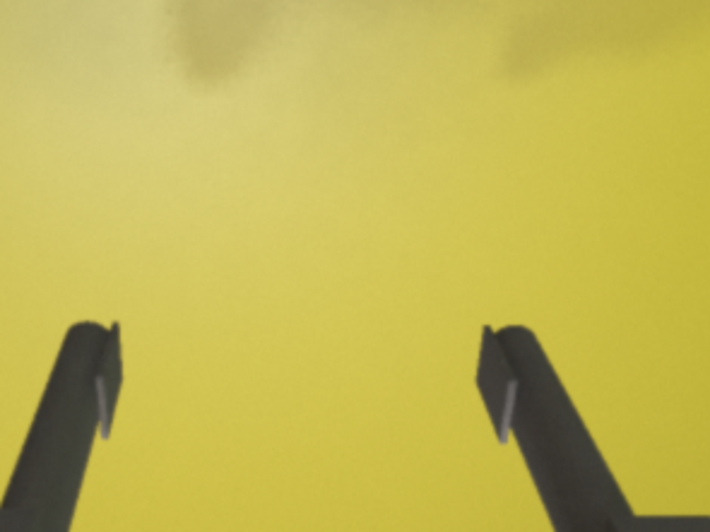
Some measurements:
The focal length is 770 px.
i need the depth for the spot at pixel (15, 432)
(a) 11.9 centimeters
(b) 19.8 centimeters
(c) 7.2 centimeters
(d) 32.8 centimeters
(d)
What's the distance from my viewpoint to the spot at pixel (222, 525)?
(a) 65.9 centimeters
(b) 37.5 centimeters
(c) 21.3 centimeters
(b)
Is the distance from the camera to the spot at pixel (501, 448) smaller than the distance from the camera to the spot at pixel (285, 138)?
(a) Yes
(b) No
(b)
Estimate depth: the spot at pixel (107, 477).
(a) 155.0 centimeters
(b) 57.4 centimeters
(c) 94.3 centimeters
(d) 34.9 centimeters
(d)
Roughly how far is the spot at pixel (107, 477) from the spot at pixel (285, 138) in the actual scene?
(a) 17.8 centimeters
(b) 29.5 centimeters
(a)
